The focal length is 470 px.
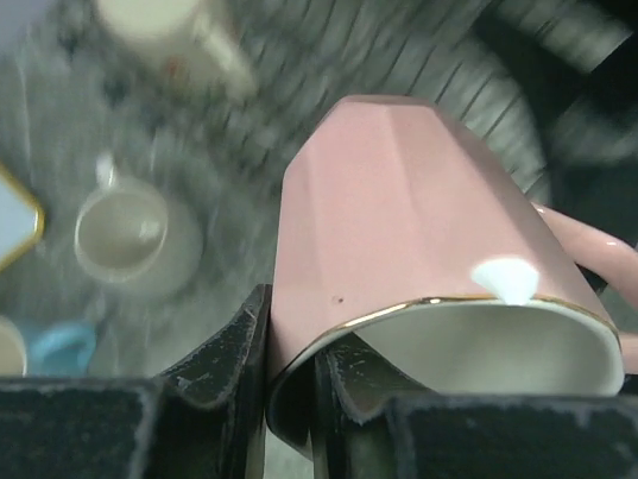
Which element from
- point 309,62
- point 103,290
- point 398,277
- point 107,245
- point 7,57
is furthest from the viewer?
point 7,57

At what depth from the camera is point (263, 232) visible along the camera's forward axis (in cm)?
43.9

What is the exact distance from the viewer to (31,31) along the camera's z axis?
524mm

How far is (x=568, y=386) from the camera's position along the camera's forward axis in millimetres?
126

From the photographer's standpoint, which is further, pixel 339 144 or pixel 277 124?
pixel 277 124

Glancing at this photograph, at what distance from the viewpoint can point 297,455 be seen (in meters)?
0.39

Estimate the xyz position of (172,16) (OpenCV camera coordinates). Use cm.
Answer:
(-11.8, -18.0, 36.6)

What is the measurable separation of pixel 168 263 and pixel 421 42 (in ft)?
1.10

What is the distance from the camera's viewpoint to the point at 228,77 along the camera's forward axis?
421mm

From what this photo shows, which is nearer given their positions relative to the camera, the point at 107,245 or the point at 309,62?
the point at 107,245

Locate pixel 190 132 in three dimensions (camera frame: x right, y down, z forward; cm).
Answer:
(-13.3, -11.0, 47.3)

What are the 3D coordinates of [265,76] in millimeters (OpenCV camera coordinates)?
(-56, -170, 484)

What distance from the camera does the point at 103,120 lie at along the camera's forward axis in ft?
1.59

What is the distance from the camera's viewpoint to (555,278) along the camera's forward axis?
0.336ft

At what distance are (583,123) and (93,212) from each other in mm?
342

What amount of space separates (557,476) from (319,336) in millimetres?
67

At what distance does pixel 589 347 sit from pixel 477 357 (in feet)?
0.12

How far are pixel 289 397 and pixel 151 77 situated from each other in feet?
1.55

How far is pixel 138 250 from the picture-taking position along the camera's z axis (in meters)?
0.44

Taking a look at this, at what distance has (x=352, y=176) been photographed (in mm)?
134

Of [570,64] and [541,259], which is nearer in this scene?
[541,259]

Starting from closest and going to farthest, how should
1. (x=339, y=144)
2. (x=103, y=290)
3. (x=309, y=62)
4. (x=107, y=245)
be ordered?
(x=339, y=144), (x=107, y=245), (x=103, y=290), (x=309, y=62)

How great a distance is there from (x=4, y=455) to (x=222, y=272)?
0.41 metres
